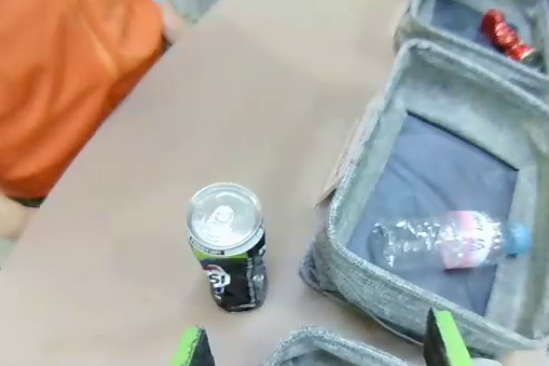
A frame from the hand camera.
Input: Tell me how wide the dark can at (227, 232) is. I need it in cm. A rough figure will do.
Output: 5 cm
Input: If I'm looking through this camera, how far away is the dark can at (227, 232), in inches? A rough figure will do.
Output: 10 in
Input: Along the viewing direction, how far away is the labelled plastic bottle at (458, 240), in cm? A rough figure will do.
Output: 32 cm
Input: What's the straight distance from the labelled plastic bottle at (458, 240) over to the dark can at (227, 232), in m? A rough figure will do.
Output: 0.22 m
